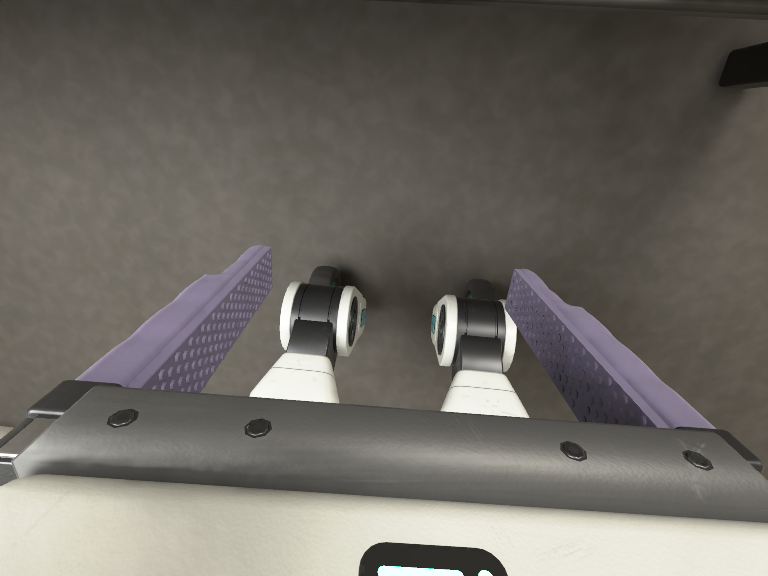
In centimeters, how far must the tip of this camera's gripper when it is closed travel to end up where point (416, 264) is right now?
84.2

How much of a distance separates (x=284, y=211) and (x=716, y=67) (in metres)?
1.025

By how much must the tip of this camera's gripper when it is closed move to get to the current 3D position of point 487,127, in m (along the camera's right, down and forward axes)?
(0.238, -0.370, 0.689)

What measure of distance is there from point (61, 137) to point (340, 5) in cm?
78.6

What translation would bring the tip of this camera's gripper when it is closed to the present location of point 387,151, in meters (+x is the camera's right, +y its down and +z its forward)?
(0.004, -0.328, 0.728)

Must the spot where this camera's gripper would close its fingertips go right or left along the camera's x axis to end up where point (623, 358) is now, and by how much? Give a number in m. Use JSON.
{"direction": "right", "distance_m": 0.075}

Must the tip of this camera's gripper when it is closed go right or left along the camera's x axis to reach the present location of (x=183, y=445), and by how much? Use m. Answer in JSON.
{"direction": "left", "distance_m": 0.038}

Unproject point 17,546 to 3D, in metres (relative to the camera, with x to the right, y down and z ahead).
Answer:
(-0.045, 0.032, 0.047)

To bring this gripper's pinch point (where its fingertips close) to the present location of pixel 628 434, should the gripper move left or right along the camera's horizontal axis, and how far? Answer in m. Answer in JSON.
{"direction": "right", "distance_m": 0.045}

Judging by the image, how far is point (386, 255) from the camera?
3.416ft

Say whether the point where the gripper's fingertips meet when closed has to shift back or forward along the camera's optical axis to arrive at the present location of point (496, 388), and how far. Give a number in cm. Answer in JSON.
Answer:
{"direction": "forward", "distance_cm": 31.8}

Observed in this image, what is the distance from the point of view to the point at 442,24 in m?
0.826

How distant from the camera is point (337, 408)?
7.6 centimetres

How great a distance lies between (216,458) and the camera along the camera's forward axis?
2.47 inches

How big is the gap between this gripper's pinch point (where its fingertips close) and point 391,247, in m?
0.830

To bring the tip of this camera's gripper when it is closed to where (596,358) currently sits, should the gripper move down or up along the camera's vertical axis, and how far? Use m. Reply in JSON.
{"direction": "down", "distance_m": 0.028}

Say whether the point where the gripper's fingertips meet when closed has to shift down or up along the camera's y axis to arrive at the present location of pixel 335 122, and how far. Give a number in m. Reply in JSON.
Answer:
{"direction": "up", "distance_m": 0.392}

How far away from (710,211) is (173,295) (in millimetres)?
1450

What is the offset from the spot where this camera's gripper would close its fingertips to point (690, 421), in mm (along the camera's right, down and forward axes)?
(75, 40, -109)

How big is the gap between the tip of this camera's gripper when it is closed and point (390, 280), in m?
0.861
